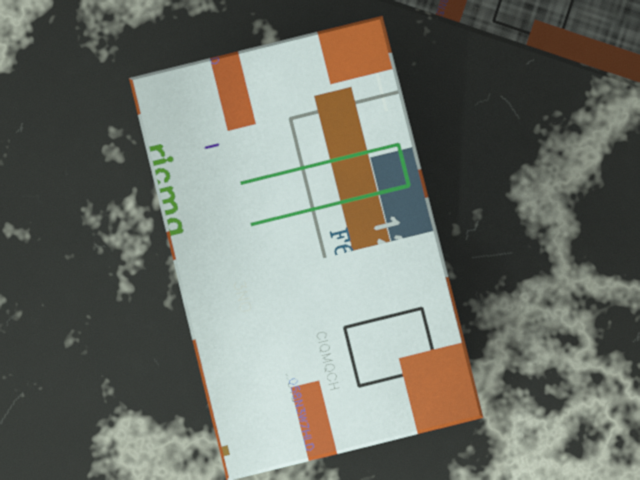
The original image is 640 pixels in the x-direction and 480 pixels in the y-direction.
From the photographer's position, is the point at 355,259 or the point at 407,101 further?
the point at 407,101

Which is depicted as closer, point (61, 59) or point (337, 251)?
point (337, 251)

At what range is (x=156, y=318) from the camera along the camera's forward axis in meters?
0.640

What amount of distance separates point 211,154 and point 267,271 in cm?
3.1

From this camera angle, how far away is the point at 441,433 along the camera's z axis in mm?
636

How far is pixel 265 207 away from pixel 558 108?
17.8 centimetres

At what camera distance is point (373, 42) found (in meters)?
0.496

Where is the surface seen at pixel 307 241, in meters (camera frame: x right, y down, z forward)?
(-0.003, 0.000, 0.492)

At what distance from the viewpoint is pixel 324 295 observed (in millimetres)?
491

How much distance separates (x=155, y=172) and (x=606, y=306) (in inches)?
7.75

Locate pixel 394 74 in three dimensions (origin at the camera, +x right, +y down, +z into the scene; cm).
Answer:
(1.8, -4.0, 49.5)

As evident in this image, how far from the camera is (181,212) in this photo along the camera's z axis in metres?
0.493

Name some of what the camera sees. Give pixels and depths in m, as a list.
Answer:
- box (305, 248): 0.492 m

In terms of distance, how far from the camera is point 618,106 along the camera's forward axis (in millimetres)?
644

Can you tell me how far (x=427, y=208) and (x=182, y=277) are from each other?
0.060m

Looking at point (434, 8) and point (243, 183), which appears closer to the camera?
point (243, 183)

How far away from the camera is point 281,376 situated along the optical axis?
1.606ft

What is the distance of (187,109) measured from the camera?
495 mm
